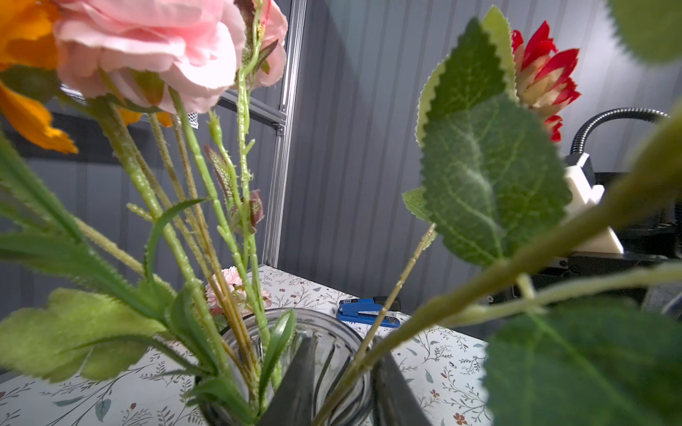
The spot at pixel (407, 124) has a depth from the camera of 0.658 metres.
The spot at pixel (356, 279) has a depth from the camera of 0.756 metres.
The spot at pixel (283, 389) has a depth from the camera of 0.068 metres.
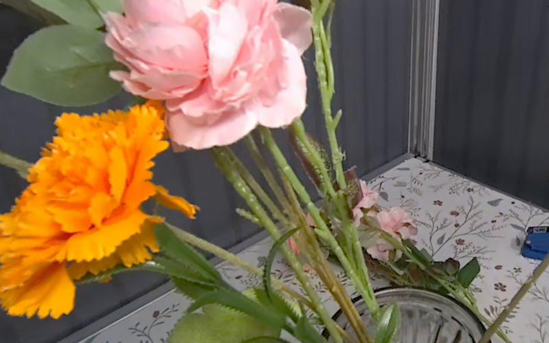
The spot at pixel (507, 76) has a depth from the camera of 0.739 metres.
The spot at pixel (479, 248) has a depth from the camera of 0.623 metres.
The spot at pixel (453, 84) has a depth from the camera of 0.841 metres.
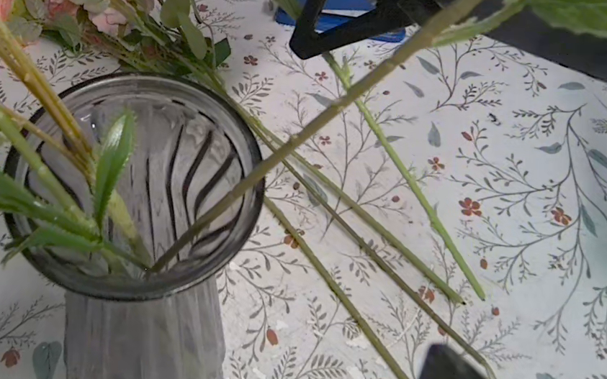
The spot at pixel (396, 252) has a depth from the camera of 0.441 metres.
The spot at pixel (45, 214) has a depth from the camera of 0.154 metres.
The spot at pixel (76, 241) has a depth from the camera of 0.164 metres.
